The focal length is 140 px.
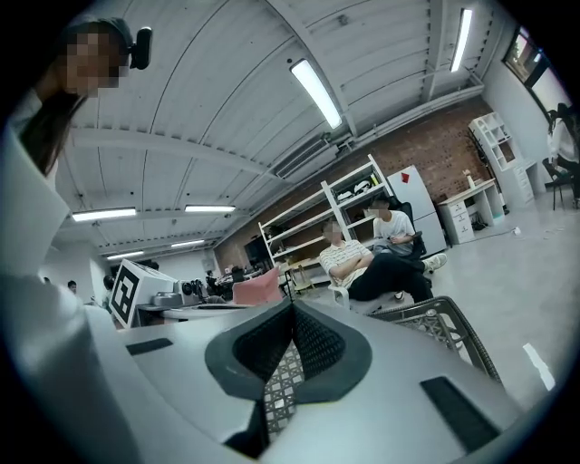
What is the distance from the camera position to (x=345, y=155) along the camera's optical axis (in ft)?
8.749

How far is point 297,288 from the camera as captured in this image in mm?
2424

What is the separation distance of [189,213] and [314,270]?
3.463 metres

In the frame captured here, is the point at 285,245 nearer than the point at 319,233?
No

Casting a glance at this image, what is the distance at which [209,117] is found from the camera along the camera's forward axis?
1.263 metres

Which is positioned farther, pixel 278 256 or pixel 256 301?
pixel 278 256

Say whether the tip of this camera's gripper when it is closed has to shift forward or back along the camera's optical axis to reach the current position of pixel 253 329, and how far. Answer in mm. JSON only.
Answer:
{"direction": "back", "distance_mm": 29}

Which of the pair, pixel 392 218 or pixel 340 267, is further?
pixel 392 218

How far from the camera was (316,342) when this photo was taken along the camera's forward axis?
8.3 cm

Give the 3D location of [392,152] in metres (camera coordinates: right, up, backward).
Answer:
(2.032, 1.655, -2.215)

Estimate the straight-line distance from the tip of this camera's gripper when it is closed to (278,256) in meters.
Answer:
3.373

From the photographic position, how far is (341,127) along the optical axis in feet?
7.165

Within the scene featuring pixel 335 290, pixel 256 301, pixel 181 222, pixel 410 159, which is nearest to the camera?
pixel 335 290

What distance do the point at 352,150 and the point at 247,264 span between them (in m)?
4.804

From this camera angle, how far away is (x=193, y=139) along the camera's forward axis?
143.8cm

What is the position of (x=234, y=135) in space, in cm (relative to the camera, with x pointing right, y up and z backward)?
(-90.1, 147.0, -170.9)

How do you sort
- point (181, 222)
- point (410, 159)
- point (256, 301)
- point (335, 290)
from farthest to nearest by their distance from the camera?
point (181, 222) → point (410, 159) → point (256, 301) → point (335, 290)

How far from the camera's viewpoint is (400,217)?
52.81 inches

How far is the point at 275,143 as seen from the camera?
219.5 cm

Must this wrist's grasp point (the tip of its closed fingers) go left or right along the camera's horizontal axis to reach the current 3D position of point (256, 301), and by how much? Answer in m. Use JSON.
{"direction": "left", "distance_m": 0.405}

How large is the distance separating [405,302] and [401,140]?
2984 millimetres

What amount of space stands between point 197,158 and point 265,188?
1.967 meters

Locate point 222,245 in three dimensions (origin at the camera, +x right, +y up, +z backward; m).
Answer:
(-3.077, -0.525, -5.479)

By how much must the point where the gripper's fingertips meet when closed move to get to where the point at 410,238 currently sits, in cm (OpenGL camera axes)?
(128.9, -1.1, -112.6)

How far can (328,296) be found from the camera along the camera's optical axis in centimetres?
229.4

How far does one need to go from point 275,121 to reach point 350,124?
4.458 feet

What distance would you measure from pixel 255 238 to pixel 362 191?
3135mm
